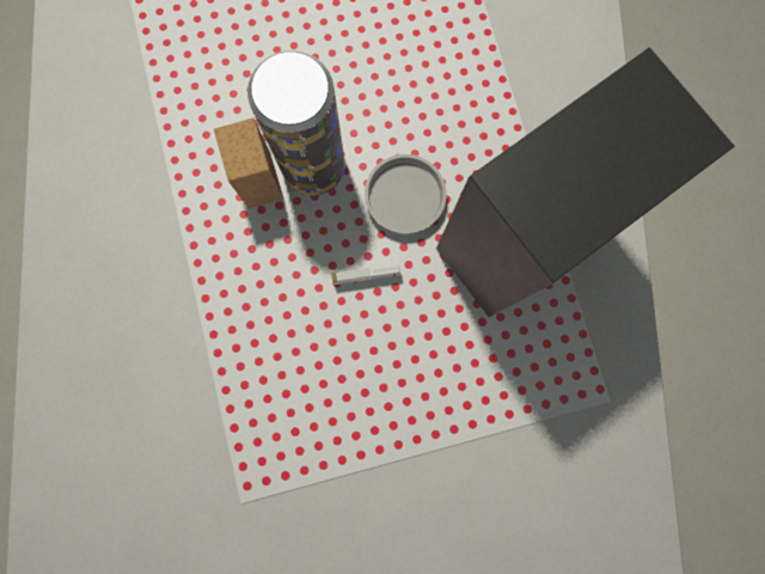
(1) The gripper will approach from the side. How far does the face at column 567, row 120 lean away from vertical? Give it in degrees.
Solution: 90 degrees
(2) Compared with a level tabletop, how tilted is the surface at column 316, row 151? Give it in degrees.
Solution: 90 degrees
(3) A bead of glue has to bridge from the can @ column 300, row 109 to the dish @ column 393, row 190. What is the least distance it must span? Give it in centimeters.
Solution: 2.1 cm
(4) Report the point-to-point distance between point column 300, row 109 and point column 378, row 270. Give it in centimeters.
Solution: 14.9 cm
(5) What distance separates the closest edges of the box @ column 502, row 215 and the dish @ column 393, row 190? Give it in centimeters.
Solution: 1.6 cm
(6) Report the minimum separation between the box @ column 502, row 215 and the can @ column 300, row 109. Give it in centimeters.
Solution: 9.5 cm
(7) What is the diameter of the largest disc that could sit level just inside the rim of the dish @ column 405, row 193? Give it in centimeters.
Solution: 6.0 cm
